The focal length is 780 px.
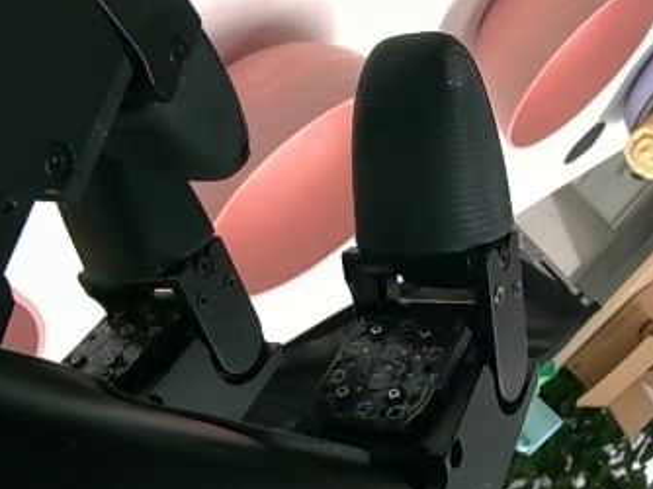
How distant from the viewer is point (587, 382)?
2.02 m

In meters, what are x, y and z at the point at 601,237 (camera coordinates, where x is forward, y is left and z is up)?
(1.945, -0.715, 0.020)

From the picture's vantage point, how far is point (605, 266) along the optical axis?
1907 mm

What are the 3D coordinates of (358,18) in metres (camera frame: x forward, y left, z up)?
(0.357, -0.016, 0.102)

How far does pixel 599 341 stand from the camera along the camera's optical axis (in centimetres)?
204.2

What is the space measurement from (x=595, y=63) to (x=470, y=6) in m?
0.11

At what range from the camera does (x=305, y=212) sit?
1.294 ft

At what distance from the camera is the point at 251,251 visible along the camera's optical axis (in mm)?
383

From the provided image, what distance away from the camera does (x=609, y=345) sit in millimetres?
2030

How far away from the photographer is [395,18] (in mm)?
379

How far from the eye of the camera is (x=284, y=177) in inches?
15.34

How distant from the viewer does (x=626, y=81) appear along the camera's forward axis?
700 mm

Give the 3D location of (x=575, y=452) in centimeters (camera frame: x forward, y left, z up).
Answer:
(334.1, -112.9, -94.6)
